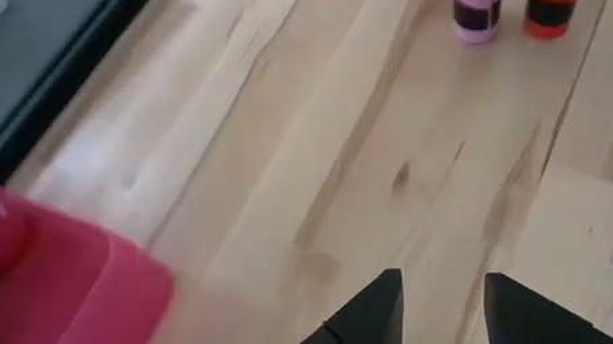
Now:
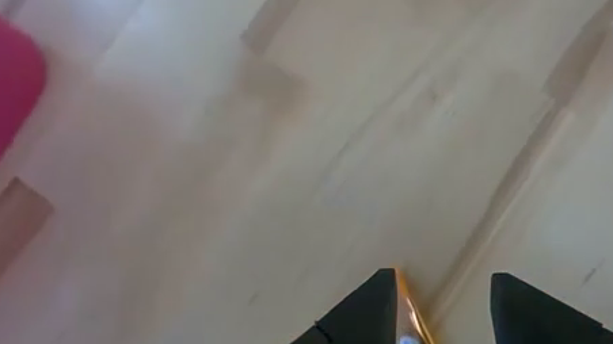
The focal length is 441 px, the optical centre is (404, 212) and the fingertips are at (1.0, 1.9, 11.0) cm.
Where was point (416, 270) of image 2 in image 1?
out of view
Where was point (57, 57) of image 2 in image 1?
[178, 274]
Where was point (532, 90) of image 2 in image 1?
[474, 239]
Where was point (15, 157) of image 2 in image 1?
[157, 343]
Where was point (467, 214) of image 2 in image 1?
[452, 322]
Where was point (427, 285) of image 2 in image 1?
out of view
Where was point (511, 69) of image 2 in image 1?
[460, 229]
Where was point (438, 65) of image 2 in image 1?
[416, 235]
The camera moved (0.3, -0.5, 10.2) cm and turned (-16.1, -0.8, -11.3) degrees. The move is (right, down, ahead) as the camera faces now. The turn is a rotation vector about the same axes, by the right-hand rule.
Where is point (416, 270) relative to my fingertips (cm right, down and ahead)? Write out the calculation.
Same point in image 1: out of view, so can't triangulate
Depth ≈ 15.7 cm
Right of the camera = (x − centre x) × depth ÷ focal length = (416 − 404) × 15.7 ÷ 441 = 0.4 cm
Down from the camera = (y − centre y) × depth ÷ focal length = (270 − 212) × 15.7 ÷ 441 = 2.1 cm
From the fingertips = (right, down, depth) − fingertips = (0.4, 2.1, 15.7) − (1.0, 1.9, 11.0) = (-0.6, 0.2, 4.7) cm
Between the fingers? no
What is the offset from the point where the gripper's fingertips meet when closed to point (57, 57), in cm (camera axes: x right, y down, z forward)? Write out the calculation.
Same point in image 1: (178, 274)
Lens distortion: small
Corrected for the turn = (178, 274) rotated by (16.1, 0.8, 11.3) degrees = (187, 105)
Parallax in x = 187 − 57 = 130 px
Pixels from centre = 187 − 404 = -217 px
Depth = (focal length × move right − pixels from centre × move ahead) ÷ parallax = (441 × 0.3 − (-217) × 10.2) ÷ 130 = (132.3 − (-2213.4)) ÷ 130 = 2345.7 ÷ 130 = 18.0 cm
Right of the camera ≈ -14.4 cm
Down from the camera ≈ -6.4 cm
From the fingertips = (right, down, depth) − fingertips = (-14.4, -6.4, 18.0) − (1.0, 1.9, 11.0) = (-15.4, -8.3, 7.0) cm
Between the fingers? no
